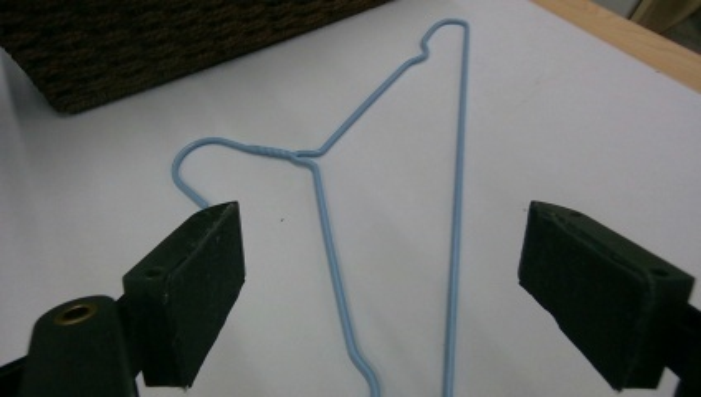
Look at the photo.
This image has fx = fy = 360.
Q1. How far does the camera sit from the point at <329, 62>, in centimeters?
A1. Approximately 31.6 centimeters.

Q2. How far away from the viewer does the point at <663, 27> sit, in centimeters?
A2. The camera is 131.8 centimeters from the point at <663, 27>.

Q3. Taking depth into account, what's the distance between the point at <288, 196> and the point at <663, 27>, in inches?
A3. 68.1 inches or so.

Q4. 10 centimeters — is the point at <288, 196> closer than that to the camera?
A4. no

